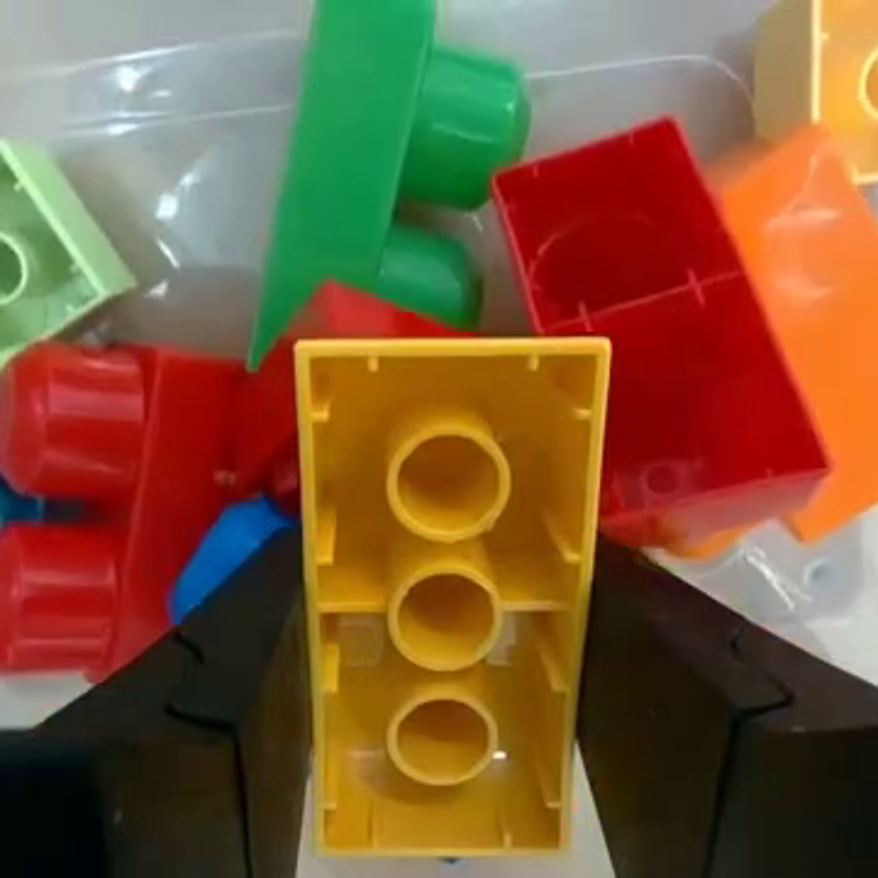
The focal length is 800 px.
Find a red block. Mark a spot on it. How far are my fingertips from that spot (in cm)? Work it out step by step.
Where the fingertips would meet: pixel (446, 573), depth ≈ 10.9 cm
Red block: pixel (632, 279), depth ≈ 12.9 cm
Ahead = object depth - fingertip depth = 12.9 - 10.9 = 2.0 cm
Right of the fingertips ≈ 3.2 cm
Down from the fingertips ≈ -4.4 cm
Distance = sqrt(ahead^2 + right^2 + down^2) = sqrt(2.0^2 + 3.2^2 + (-4.4)^2) = 5.8 cm
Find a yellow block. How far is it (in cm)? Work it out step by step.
Location: (449, 423)
Edge pixels: (308, 597), (586, 597)
Apparent size = 586 - 308 = 278 px
True size ≈ 3.0 cm
Depth = focal length * true size / apparent size = 800 * 3.0 / 278 = 8.6 cm
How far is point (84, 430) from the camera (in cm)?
13.2
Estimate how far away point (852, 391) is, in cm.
13.2
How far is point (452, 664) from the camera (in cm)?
8.6
